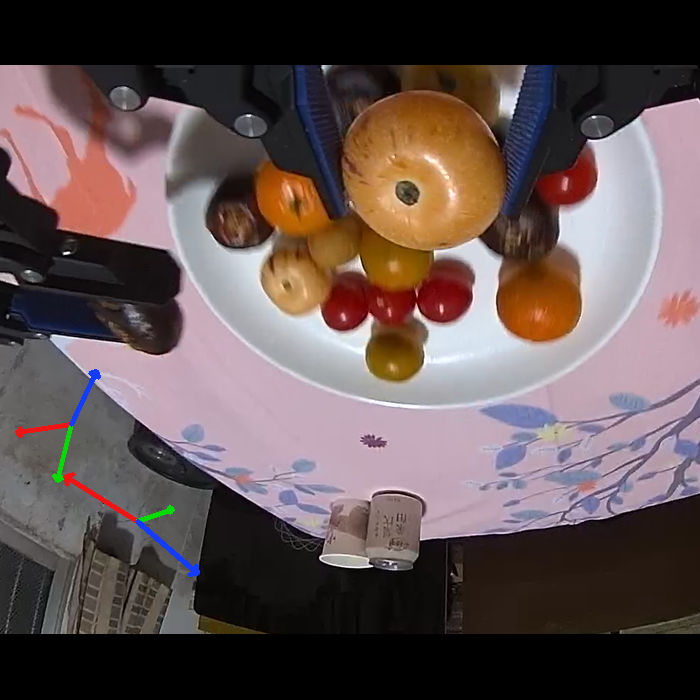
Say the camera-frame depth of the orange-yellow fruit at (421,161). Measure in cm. ~9.2 centimeters
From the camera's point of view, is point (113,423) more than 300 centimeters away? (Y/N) N
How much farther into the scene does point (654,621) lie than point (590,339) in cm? ~58.4 centimeters
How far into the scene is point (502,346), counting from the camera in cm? ~26.9 centimeters
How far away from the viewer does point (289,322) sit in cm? ~29.1 centimeters
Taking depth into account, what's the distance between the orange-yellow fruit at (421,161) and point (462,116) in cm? ~1.5 centimeters
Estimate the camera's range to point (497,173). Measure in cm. ~9.5 centimeters
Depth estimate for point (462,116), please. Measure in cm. ~8.8 centimeters
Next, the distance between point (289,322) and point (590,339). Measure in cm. ~19.2 centimeters
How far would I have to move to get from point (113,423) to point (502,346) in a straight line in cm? ~158.8 centimeters
